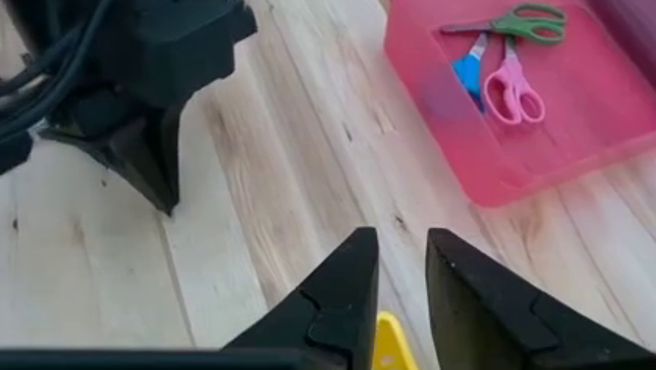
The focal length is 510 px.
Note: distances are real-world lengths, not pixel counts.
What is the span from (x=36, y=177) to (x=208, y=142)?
10.4 cm

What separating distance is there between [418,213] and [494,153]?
0.227ft

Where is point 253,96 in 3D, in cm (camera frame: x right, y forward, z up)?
(-5.5, 37.4, 6.6)

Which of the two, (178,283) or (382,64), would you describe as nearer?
(178,283)

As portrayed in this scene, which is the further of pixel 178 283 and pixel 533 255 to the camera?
pixel 533 255

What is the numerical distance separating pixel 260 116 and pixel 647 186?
0.32 meters

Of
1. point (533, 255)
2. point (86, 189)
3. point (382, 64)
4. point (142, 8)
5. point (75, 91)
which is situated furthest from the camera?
point (382, 64)

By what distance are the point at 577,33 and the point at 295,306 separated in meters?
0.50

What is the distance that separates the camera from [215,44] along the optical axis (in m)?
0.22

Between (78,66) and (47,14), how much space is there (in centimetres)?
3.3

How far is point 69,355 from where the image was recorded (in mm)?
37

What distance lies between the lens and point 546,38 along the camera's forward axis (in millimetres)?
438

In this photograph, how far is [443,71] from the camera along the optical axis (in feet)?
1.12

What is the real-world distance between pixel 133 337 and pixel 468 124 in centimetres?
24.0

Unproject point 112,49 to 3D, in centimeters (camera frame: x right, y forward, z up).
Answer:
(-9.2, 21.9, 5.8)

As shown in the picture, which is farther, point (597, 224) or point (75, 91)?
point (597, 224)

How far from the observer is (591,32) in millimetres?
476

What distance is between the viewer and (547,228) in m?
0.37

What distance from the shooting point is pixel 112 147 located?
0.872 feet

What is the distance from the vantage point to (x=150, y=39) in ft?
0.66

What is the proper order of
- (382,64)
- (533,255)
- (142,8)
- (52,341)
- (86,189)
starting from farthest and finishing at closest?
1. (382,64)
2. (533,255)
3. (86,189)
4. (52,341)
5. (142,8)

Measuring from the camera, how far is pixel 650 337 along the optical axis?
0.34 meters

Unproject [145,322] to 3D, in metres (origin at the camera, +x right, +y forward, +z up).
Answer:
(-0.101, 0.291, -0.076)
